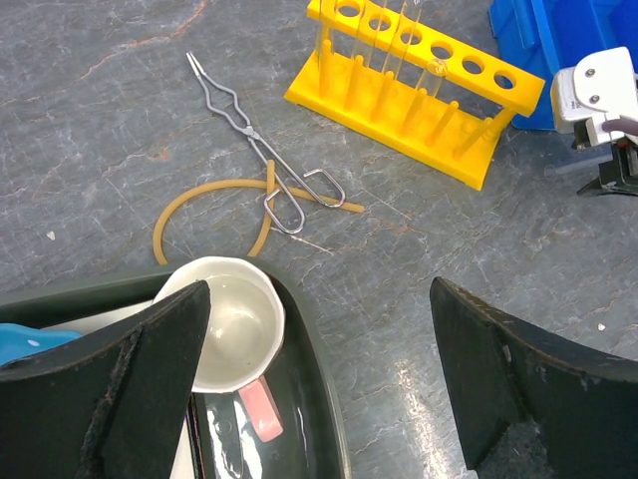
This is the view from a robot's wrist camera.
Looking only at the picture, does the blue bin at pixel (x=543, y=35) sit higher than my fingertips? Yes.
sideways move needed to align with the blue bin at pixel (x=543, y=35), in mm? Right 222 mm.
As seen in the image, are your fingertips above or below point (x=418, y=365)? Above.
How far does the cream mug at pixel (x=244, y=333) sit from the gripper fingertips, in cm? 11.2 cm.
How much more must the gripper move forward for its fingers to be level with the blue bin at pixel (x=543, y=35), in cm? 32.5 cm.
